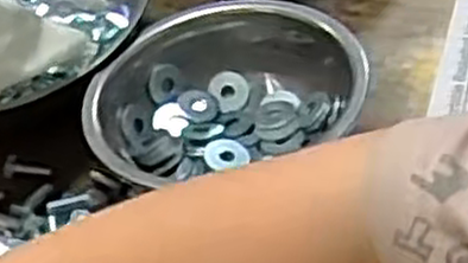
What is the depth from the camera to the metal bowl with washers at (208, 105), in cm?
59.0
